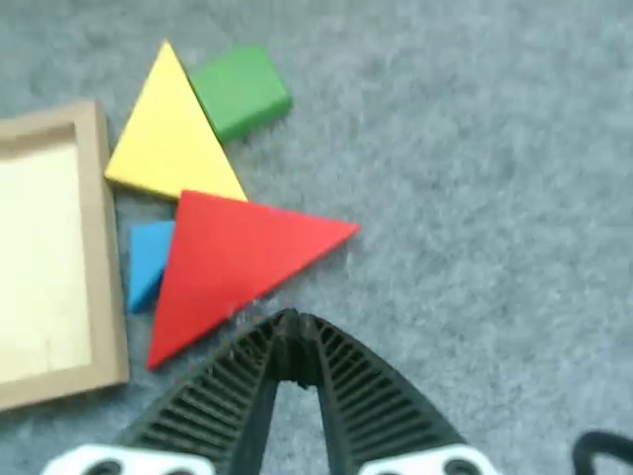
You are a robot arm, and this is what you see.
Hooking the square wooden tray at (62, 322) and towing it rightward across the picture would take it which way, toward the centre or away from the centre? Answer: toward the centre
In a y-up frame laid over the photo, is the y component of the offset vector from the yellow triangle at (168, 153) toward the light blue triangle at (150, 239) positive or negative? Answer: negative
